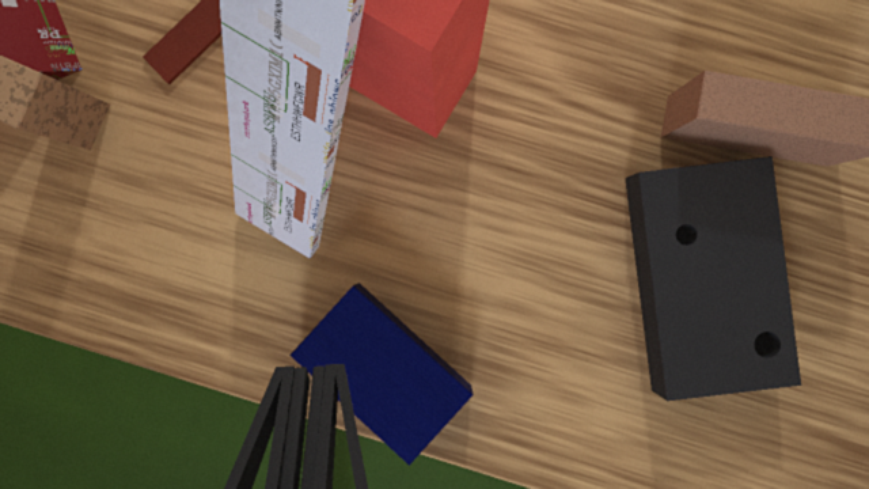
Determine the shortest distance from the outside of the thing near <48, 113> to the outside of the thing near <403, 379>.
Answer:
17 centimeters
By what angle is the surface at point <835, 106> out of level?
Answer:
0 deg
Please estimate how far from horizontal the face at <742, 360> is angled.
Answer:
0 deg
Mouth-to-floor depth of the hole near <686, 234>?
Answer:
1 centimeter
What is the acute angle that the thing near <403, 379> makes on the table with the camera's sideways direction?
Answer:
42 deg
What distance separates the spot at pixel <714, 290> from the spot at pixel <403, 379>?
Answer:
18 centimeters
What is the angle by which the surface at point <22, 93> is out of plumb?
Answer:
89 deg
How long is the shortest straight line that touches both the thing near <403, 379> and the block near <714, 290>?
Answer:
10 centimeters
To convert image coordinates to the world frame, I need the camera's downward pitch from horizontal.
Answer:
89 deg
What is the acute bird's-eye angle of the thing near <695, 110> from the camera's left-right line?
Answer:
10 deg
